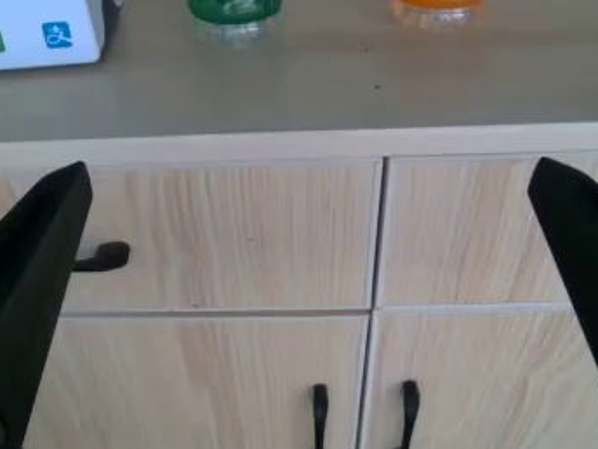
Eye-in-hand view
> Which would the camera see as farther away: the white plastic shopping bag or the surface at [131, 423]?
Not found.
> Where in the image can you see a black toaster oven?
No black toaster oven in this image.
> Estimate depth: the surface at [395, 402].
19.5 inches.
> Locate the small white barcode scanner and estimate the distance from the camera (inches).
[32, 2], 13.5 inches
